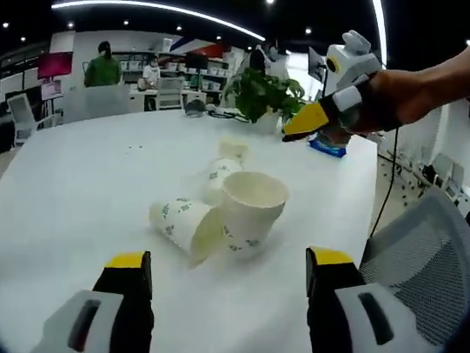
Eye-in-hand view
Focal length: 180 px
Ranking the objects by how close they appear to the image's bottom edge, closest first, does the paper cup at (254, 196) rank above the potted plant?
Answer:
yes
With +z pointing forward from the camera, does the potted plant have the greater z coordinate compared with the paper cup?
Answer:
yes
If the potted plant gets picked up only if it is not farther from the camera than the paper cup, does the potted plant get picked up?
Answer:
no
